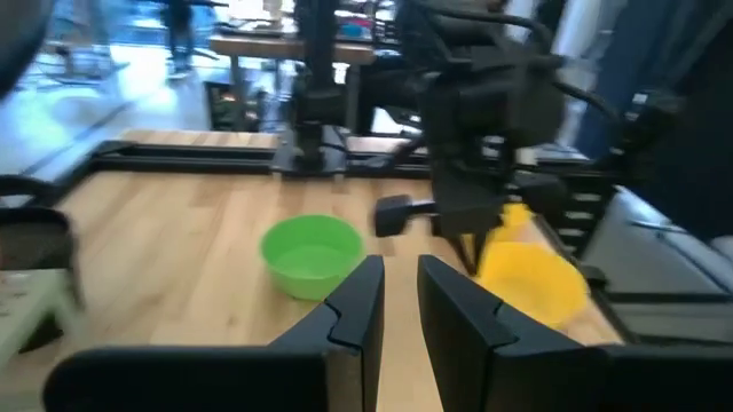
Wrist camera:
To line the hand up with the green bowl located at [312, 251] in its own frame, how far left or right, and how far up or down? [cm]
Go 8.7 cm left and 16.5 cm down.

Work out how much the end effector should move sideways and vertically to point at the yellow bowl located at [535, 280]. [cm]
Roughly 19.8 cm right and 18.8 cm down.

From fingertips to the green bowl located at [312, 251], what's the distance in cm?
It measures 39.6 cm.

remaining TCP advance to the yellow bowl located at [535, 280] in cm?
Approx. 31.2 cm.

